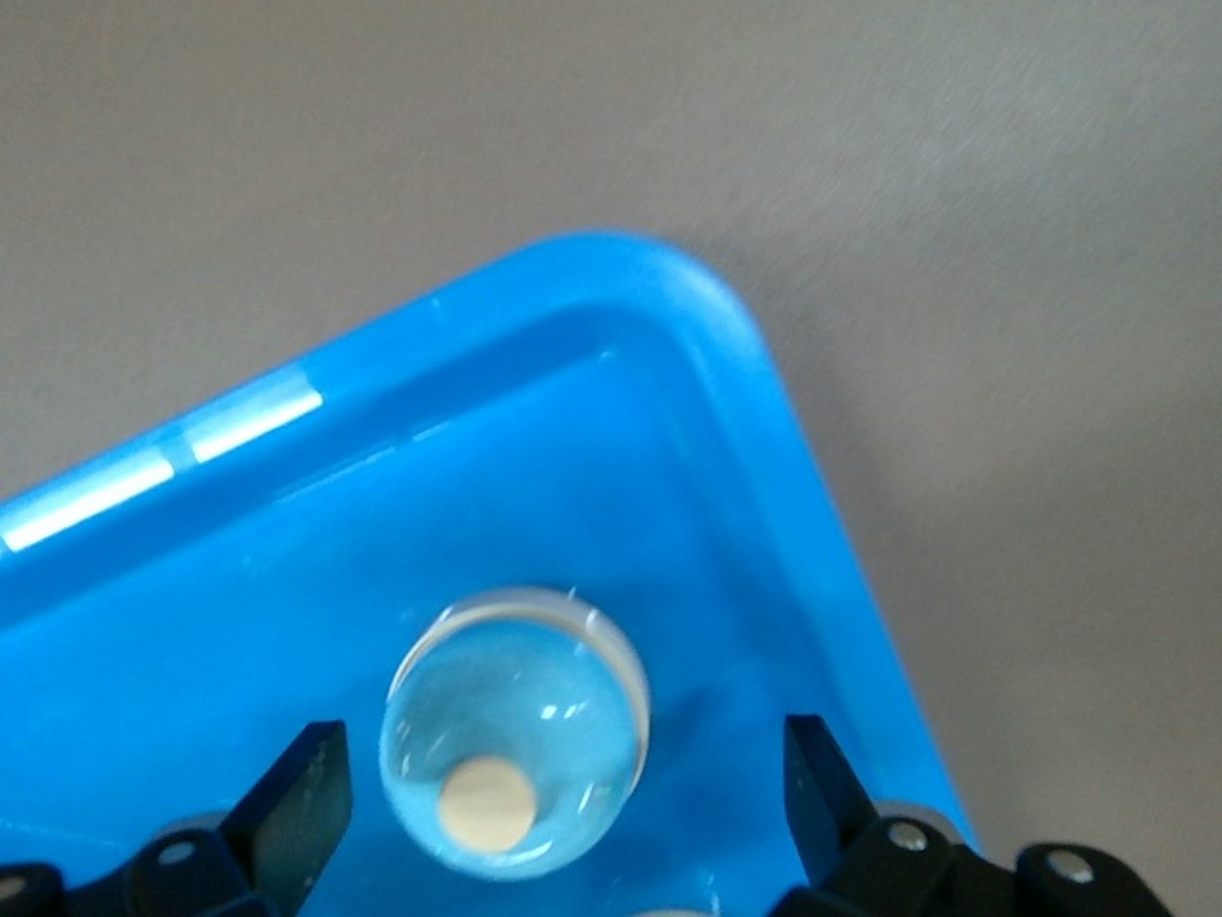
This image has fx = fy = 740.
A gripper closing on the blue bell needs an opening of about 6.2 cm.
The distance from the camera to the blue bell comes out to 15.8 cm.
